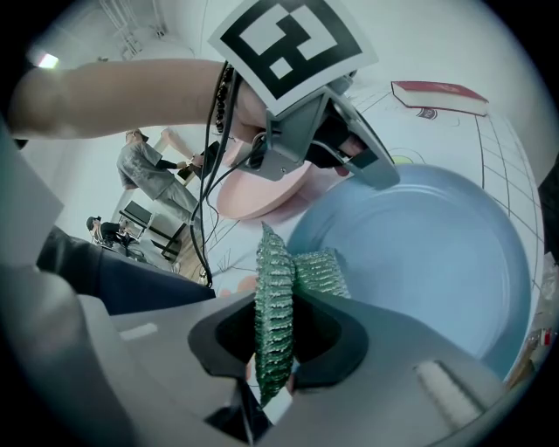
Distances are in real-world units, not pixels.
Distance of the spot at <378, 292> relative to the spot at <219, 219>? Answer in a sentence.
As the crow flies, the spot at <219, 219> to the spot at <378, 292> is 33 cm.

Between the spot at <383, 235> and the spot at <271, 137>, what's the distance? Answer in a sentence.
A straight line from the spot at <383, 235> to the spot at <271, 137> would be 14 cm long.

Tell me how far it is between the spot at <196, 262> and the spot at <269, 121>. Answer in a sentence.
The segment joining the spot at <196, 262> and the spot at <269, 121> has a length of 207 cm.

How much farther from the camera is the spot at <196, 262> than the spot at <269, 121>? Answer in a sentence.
The depth of the spot at <196, 262> exceeds that of the spot at <269, 121> by 160 cm.

